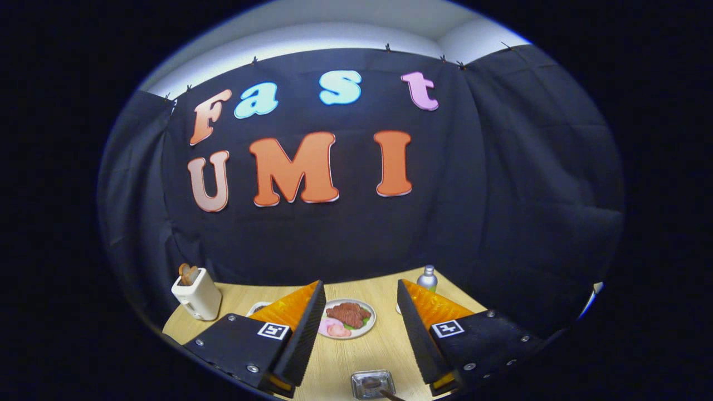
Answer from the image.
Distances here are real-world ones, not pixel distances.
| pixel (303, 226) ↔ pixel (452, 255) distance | 76.8 cm |
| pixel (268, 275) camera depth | 81.3 cm |
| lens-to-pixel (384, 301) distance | 57.1 cm |
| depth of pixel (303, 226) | 77.5 cm |
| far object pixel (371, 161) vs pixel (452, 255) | Pixel (452, 255) |
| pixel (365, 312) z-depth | 48.6 cm |
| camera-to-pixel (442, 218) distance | 84.4 cm |
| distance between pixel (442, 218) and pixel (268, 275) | 95.2 cm |
